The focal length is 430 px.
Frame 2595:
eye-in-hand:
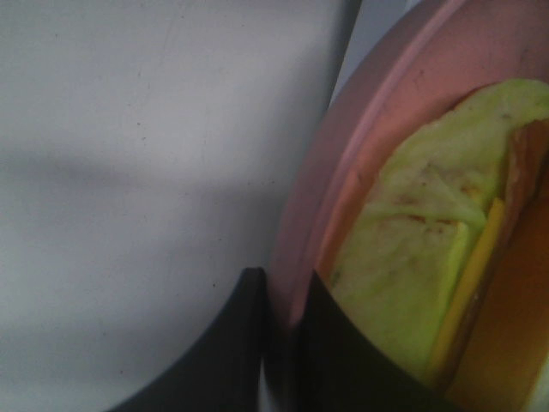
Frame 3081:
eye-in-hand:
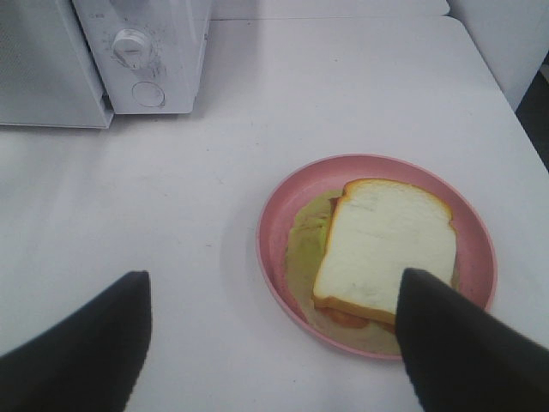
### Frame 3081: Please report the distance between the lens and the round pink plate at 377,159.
0.447 m

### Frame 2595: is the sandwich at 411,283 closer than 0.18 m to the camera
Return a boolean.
True

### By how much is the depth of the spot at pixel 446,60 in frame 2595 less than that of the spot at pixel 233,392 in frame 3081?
0.200 m

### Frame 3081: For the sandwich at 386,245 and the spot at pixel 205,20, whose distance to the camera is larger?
The spot at pixel 205,20

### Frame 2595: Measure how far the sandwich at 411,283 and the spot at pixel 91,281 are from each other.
0.127 m

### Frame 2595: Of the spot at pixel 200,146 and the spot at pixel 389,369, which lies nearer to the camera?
The spot at pixel 389,369

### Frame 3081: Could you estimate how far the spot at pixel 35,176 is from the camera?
0.475 m

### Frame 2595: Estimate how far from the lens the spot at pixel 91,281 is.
0.180 m

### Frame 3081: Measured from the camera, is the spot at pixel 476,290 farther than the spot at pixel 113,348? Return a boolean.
True

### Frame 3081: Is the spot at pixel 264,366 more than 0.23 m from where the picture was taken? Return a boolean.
True

